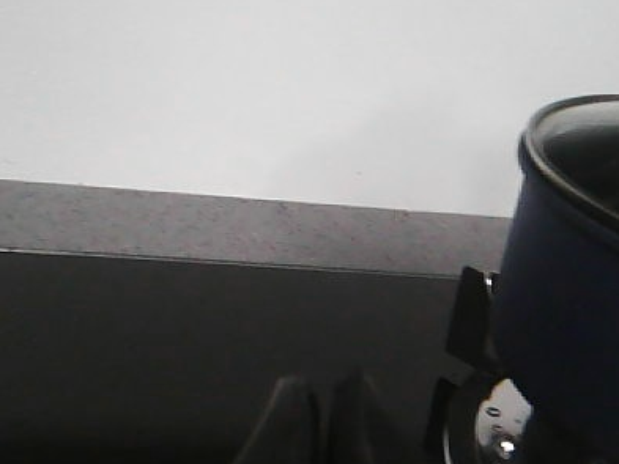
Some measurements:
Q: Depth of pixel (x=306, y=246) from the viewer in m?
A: ~0.497 metres
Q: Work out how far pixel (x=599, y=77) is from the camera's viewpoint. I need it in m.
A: ~0.528 metres
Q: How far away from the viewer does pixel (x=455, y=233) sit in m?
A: ~0.533 metres
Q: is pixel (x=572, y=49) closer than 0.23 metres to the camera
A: no
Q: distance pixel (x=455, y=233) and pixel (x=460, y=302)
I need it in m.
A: ~0.168 metres
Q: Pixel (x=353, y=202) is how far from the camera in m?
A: ~0.556 metres
